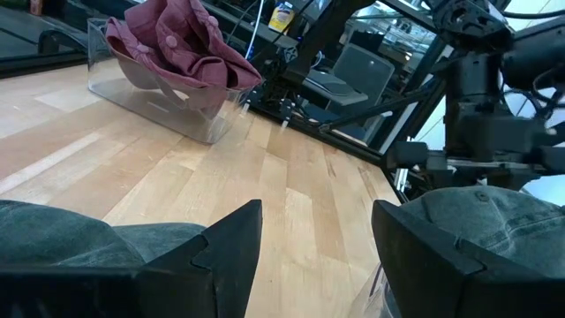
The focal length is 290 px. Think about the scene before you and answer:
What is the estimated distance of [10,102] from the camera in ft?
1.220

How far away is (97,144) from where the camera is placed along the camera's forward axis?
0.378 m

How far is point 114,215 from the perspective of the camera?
0.957 feet

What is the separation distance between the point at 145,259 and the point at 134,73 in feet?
1.093

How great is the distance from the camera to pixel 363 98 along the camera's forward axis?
1.507 metres

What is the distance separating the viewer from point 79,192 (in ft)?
0.982

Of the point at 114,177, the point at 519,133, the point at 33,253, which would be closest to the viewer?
the point at 33,253

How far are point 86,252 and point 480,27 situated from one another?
0.451 meters

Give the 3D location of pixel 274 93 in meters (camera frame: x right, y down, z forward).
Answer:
(-0.027, -0.181, 0.756)

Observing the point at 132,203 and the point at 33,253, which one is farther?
the point at 132,203

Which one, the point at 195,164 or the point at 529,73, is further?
the point at 195,164

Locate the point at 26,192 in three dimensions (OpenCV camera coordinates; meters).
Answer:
(-0.250, 0.029, 0.272)

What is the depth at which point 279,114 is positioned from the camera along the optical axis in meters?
0.775

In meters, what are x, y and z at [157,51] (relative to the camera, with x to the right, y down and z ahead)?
(-0.200, -0.172, 0.443)

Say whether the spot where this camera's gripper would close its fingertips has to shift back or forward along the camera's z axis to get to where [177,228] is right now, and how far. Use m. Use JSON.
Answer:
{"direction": "forward", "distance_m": 0.162}

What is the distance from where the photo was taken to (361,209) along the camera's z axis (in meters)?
0.546

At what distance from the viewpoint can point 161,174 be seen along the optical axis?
0.381 metres

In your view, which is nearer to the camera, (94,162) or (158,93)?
(94,162)

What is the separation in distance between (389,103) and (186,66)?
52.6cm

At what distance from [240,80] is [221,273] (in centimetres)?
40.9

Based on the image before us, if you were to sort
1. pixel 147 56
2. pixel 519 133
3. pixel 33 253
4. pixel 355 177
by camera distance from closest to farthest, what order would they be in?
pixel 33 253 → pixel 519 133 → pixel 147 56 → pixel 355 177

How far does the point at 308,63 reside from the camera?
67.8 centimetres

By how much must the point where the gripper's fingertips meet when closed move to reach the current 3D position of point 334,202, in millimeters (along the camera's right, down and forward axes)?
(79, 56, 413)

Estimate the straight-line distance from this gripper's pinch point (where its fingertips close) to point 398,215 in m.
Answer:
0.033

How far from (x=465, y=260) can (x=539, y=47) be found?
13.35 inches

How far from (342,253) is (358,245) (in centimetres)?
4.8

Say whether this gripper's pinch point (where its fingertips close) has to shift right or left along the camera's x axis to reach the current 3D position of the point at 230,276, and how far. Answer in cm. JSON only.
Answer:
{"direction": "left", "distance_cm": 2.3}
